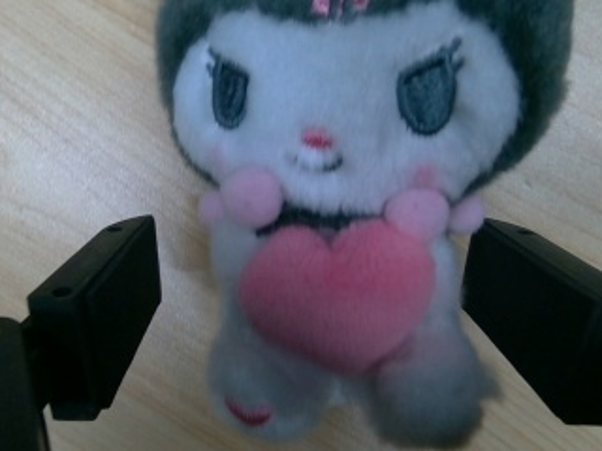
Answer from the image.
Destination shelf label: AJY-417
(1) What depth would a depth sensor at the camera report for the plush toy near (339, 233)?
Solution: 7.8 cm from the camera.
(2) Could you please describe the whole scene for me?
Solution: A white and dark grey plush character with a pink heart on its front lies on a light wood-grain surface. Black gripper jaws are visible at the left and right edges, on either side of the toy.
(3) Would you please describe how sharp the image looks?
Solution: Somewhat soft and blurry.
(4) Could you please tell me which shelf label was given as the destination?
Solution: AJY-417
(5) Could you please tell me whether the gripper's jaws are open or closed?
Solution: The gripper's jaws are open, with one on each side of the view.
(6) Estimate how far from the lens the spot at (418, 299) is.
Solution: Looks like 7.7 cm.
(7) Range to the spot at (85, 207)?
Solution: Depth: 11.1 cm.
